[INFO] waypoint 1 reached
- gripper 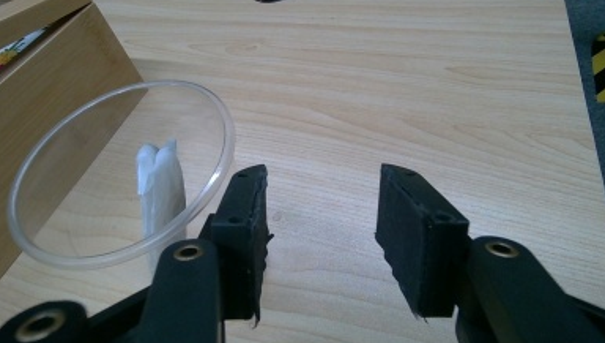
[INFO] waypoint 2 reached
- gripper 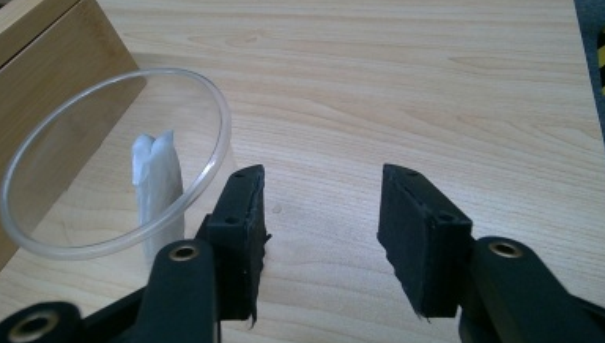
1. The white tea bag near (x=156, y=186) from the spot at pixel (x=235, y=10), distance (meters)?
approx. 0.256 metres
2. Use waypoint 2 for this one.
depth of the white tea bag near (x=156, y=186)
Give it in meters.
approx. 0.116 metres
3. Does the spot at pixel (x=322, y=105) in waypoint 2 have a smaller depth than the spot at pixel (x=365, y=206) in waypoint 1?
no
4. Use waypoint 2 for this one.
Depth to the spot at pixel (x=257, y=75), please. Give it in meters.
approx. 0.258 metres
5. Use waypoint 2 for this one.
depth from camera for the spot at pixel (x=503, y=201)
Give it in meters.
approx. 0.176 metres
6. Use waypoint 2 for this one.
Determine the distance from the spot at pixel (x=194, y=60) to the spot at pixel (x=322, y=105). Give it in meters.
approx. 0.123 metres
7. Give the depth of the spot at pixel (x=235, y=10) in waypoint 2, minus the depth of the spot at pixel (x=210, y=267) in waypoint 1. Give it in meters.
0.255 metres
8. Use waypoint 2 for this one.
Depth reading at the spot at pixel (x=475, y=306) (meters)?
approx. 0.069 metres
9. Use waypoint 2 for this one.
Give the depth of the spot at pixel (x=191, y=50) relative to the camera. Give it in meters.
approx. 0.291 metres
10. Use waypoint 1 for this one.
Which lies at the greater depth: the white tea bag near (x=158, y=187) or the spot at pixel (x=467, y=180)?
the spot at pixel (x=467, y=180)
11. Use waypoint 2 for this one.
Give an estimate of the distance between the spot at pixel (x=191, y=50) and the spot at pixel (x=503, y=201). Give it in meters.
approx. 0.259 metres
